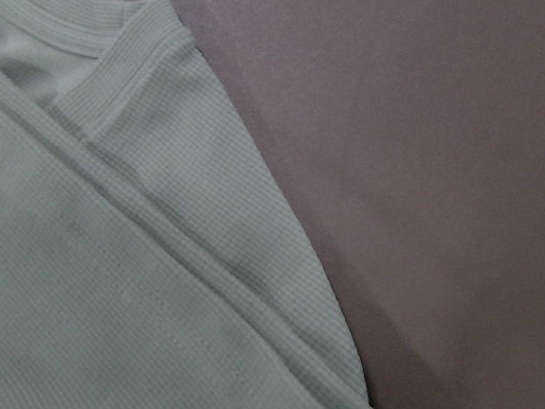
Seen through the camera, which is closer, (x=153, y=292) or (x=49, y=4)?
(x=153, y=292)

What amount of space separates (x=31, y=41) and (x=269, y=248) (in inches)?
5.17

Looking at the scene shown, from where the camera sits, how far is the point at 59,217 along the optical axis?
0.189 metres

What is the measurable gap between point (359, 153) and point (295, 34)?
0.176ft

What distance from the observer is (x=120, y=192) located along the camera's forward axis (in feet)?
0.614

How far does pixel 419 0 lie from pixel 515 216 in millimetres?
88

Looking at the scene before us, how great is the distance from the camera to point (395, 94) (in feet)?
0.590

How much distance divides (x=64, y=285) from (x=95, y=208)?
0.031 meters

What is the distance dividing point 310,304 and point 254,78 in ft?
0.288

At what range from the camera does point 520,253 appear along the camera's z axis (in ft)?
0.542

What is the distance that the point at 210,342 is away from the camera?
0.567 feet

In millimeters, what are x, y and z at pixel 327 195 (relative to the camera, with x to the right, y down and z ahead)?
(20, -3, 178)

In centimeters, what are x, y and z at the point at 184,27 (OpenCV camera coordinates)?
(-3.5, -7.1, 19.6)

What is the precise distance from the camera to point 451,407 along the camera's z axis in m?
0.162

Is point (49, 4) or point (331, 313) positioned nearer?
point (331, 313)

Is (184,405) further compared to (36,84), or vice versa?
(36,84)

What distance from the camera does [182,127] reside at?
7.43 inches

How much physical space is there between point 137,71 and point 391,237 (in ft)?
0.375

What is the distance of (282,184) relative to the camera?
7.12 inches

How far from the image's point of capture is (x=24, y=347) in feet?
0.605

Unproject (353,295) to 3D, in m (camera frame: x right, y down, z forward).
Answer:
(0.028, 0.032, 0.171)
